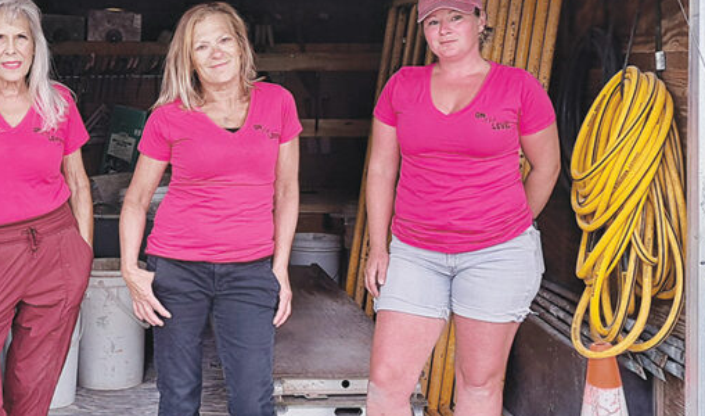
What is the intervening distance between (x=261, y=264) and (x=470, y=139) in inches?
30.0

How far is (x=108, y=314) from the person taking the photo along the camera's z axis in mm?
5129

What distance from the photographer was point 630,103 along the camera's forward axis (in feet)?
12.1

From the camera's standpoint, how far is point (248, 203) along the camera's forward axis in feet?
11.3

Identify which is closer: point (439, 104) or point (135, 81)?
point (439, 104)

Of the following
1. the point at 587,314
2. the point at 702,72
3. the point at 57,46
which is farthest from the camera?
the point at 57,46

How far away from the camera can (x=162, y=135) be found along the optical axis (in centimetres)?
342

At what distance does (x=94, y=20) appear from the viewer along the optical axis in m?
6.61

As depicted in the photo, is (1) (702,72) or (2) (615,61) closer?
(1) (702,72)

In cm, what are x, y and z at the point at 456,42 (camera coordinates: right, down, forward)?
(32, -51, 347)

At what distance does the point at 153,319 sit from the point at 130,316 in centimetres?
181

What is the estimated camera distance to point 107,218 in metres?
5.59

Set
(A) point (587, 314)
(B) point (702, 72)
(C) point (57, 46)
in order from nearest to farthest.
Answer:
(B) point (702, 72) < (A) point (587, 314) < (C) point (57, 46)

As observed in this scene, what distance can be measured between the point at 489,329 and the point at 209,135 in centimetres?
108

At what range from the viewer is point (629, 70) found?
148 inches

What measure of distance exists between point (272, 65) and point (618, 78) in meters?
2.89

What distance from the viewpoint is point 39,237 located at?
344 centimetres

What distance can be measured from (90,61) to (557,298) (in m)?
3.33

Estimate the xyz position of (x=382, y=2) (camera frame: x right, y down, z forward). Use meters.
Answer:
(0.18, -1.26, 6.78)

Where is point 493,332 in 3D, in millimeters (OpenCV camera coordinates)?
(445, 397, 3535)

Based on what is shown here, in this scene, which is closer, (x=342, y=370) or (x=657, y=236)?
(x=657, y=236)

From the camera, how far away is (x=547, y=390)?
447cm

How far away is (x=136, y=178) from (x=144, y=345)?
7.32 feet
